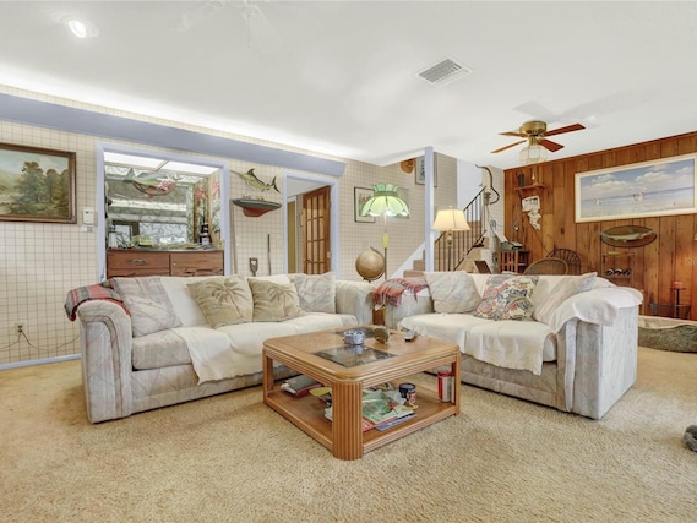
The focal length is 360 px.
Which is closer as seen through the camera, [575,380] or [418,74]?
[575,380]

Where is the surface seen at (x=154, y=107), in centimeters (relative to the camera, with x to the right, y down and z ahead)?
(-193, -154, 358)

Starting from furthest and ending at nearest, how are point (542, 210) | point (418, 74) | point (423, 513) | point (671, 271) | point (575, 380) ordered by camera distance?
point (542, 210) > point (671, 271) > point (418, 74) > point (575, 380) > point (423, 513)

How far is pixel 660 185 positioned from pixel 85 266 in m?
6.85

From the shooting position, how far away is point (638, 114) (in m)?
4.02

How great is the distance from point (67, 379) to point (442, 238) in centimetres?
582

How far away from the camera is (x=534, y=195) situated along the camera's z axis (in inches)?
241

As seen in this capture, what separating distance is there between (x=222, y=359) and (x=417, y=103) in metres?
2.92

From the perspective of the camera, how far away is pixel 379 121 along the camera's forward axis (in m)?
4.06

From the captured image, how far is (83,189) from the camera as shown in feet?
11.3

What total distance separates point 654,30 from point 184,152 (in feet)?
13.8

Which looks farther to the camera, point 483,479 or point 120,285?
point 120,285

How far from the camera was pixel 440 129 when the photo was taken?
4358 mm

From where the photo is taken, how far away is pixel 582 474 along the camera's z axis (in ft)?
5.19

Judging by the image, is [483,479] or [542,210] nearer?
[483,479]

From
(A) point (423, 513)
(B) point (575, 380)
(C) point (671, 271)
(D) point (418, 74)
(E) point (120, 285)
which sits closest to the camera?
(A) point (423, 513)

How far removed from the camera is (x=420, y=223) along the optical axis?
679cm

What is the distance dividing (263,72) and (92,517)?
2993 mm

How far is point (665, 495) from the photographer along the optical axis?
145cm

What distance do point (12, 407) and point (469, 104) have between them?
14.4 feet

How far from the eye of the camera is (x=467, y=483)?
4.96ft

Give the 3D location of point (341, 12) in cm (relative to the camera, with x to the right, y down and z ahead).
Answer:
(-5, -154, 226)

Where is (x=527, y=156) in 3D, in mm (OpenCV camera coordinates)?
(1876, -1108, 3899)
